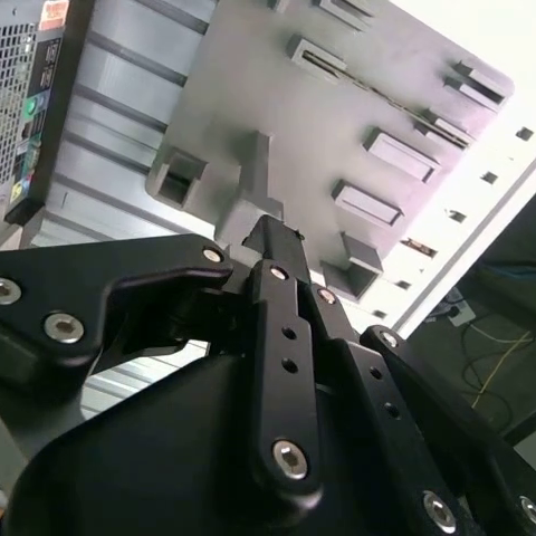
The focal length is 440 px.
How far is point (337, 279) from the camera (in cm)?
38.7
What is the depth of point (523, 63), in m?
0.315
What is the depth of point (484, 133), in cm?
33.7
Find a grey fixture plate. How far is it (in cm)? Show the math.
Position in the image: (243, 88)
Opposite edges: (193, 66), (446, 175)
Apparent size = √((446 − 193)² + (175 − 66)²) = 275 px
Actual size ≈ 21.4 cm
Distance = focal length × actual size / apparent size = 440 × 21.4 / 275 = 34.2 cm
